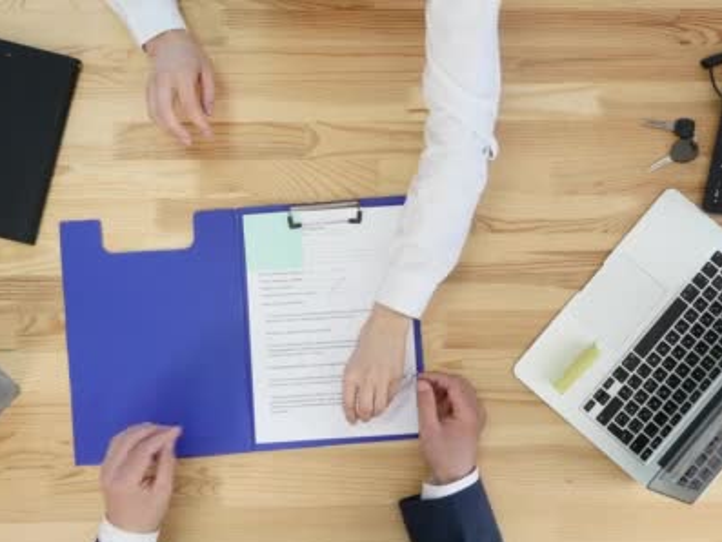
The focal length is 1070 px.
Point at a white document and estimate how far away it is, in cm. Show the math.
Location: (317, 321)
Opposite edges: (315, 213), (319, 439)
Size in pixels = √((319 - 315)² + (439 - 213)²) = 226 px
Real size ≈ 28.2 cm
Distance = focal length × real size / size in pixels = 1070 × 28.2 / 226 = 133.5 cm
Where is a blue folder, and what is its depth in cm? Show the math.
Location: (166, 339)
Opposite edges: (60, 240), (326, 444)
Size in pixels = √((326 - 60)² + (444 - 240)²) = 335 px
Real size ≈ 41.7 cm
Distance = focal length × real size / size in pixels = 1070 × 41.7 / 335 = 133.2 cm
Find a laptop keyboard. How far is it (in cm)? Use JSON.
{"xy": [681, 355], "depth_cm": 131.7}
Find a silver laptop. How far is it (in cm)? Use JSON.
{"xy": [682, 348], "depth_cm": 131.9}
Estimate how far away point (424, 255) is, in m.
1.280
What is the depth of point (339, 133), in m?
1.377
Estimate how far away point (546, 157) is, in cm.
138.0
